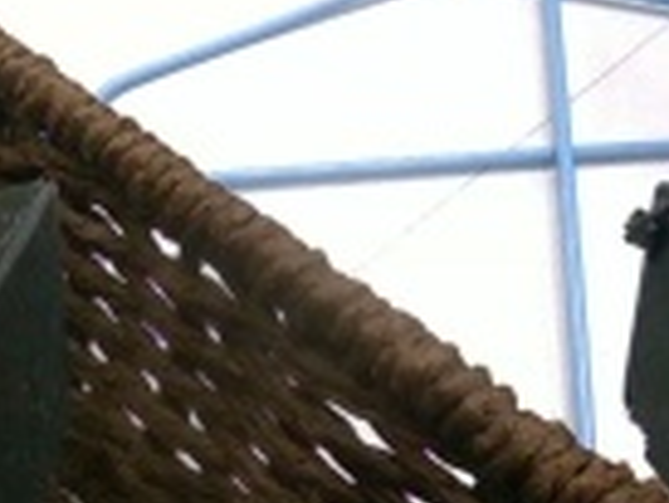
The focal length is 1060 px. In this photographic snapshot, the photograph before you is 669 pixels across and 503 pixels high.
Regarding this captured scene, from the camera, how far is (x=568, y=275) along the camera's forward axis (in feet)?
0.96

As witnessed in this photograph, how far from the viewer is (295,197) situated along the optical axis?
0.31m

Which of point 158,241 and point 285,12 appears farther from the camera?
point 285,12

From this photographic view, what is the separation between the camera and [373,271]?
28.9 cm

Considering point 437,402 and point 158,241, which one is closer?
point 437,402

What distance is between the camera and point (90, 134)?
157 mm

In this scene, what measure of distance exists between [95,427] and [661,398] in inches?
4.77

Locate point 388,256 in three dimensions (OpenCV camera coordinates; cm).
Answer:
(1.4, 0.2, 29.3)

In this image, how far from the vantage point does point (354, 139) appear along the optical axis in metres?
0.33

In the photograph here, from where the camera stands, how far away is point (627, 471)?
11.5 centimetres

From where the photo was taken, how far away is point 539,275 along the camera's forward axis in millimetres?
292

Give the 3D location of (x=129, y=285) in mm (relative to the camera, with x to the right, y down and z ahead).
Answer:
(-34, 6, 172)

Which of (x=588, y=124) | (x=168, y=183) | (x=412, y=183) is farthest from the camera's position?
(x=588, y=124)

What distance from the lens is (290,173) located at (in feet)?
1.02

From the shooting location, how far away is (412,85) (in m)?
0.34

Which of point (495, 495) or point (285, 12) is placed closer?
point (495, 495)

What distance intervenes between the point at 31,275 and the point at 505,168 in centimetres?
23.7

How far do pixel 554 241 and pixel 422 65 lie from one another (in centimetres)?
8.3

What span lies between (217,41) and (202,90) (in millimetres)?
23

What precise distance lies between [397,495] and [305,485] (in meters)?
0.02

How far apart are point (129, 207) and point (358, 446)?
5.1cm

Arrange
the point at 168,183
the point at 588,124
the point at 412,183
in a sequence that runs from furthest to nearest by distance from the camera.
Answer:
1. the point at 588,124
2. the point at 412,183
3. the point at 168,183

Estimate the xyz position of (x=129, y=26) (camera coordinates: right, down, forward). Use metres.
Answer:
(-0.068, -0.074, 0.355)
